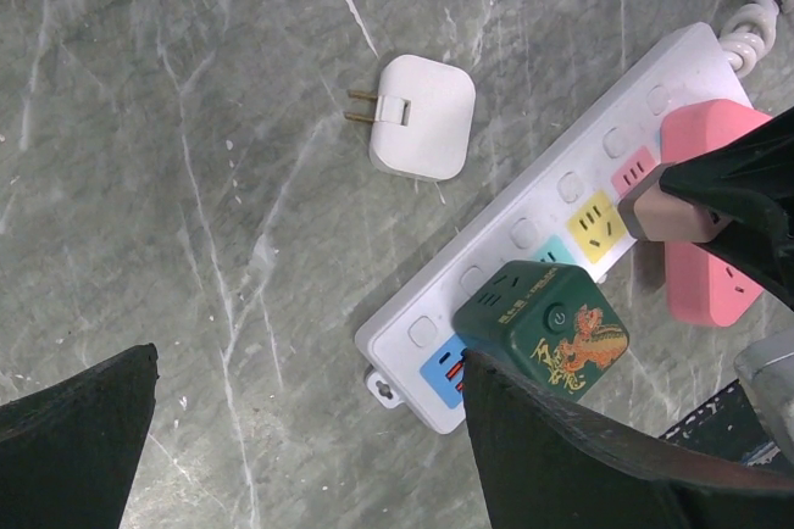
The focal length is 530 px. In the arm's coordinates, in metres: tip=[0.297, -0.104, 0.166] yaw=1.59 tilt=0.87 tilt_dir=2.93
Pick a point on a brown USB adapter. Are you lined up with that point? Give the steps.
Brown USB adapter: at (662, 218)
Spot straight below the gripper: (245, 312)
Error right in the picture ≈ 0.200 m
Error up in the picture ≈ 0.053 m
Picture right, in the arm's axes = (cos(yaw), sin(yaw)) = (cos(1.59), sin(1.59)) = (-0.019, 1.000)
Picture up, in the arm's axes = (-sin(yaw), cos(yaw)) = (-1.000, -0.019)
Move = error right × picture right + error up × picture up = 0.200 × (-0.019, 1.000) + 0.053 × (-1.000, -0.019) = (-0.057, 0.199) m
New position = tip + move = (0.297, -0.104) + (-0.057, 0.199) = (0.240, 0.095) m
Distance to move = √((-0.057)² + 0.199²) = 0.207 m
Lined up (within 0.02 m)? 0.207 ≥ 0.02, so no
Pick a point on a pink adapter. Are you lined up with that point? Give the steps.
Pink adapter: at (712, 293)
Spot straight below the gripper: (245, 312)
Error right in the picture ≈ 0.271 m
Error up in the picture ≈ 0.015 m
Picture right, in the arm's axes = (cos(yaw), sin(yaw)) = (cos(1.59), sin(1.59)) = (-0.019, 1.000)
Picture up, in the arm's axes = (-sin(yaw), cos(yaw)) = (-1.000, -0.019)
Move = error right × picture right + error up × picture up = 0.271 × (-0.019, 1.000) + 0.015 × (-1.000, -0.019) = (-0.020, 0.271) m
New position = tip + move = (0.297, -0.104) + (-0.020, 0.271) = (0.277, 0.167) m
Distance to move = √((-0.020)² + 0.271²) = 0.272 m
Lined up (within 0.02 m)? 0.272 ≥ 0.02, so no
